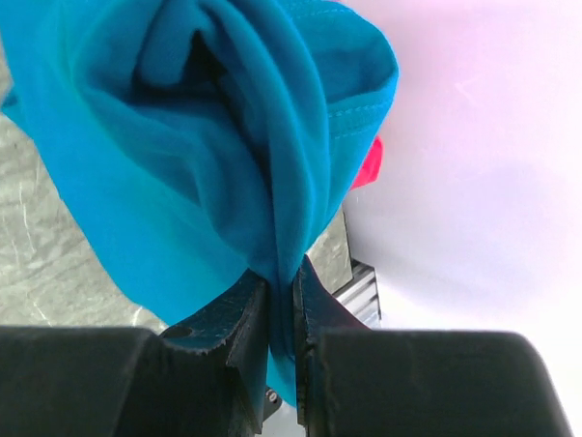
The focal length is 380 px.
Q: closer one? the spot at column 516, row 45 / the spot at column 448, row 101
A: The spot at column 516, row 45.
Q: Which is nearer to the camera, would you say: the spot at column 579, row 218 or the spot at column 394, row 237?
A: The spot at column 579, row 218.
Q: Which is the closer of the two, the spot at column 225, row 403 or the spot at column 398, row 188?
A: The spot at column 225, row 403.
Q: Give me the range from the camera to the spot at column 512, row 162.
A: 32.1 centimeters.
